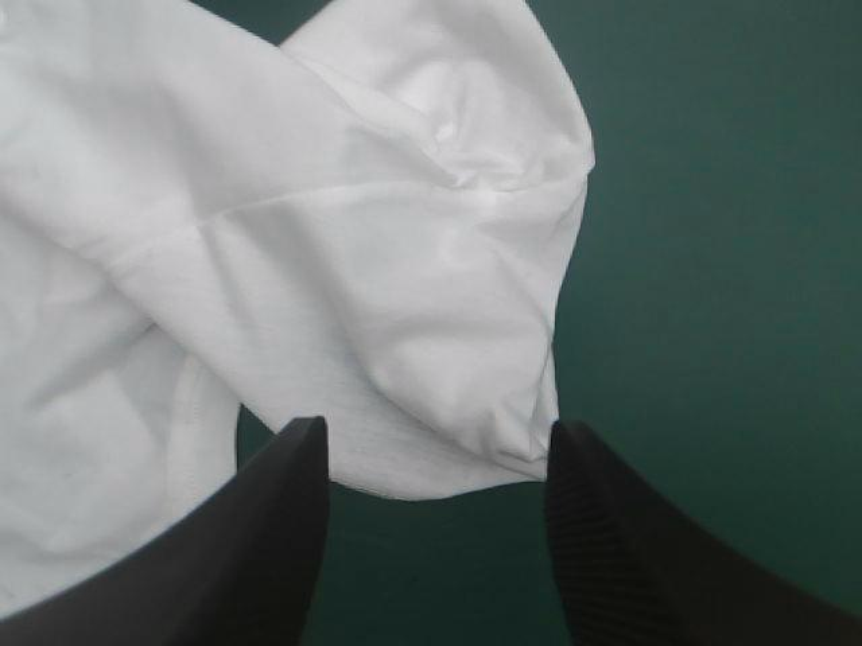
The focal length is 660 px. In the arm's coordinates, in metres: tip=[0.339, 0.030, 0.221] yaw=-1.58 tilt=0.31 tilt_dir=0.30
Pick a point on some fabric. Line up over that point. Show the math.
Fabric: at (325, 225)
Where the gripper would land: (463, 364)
Offset right in the image ≈ -0.049 m
Offset up in the image ≈ 0.048 m
Image right, in the arm's axes = (cos(yaw), sin(yaw)) = (cos(-1.58), sin(-1.58)) = (-0.009, -1.000)
Image up, in the arm's axes = (-sin(yaw), cos(yaw)) = (1.000, -0.009)
Move = offset right * image right + offset up * image up = -0.049 * (-0.009, -1.000) + 0.048 * (1.000, -0.009) = (0.048, 0.049) m
Goal = tip + move = (0.339, 0.030) + (0.048, 0.049) = (0.387, 0.079) m
Length of the move = sqrt(0.048^2 + 0.049^2) = 0.069 m
Lined up before the move (within 0.02 m)? 0.069 >= 0.02, so no
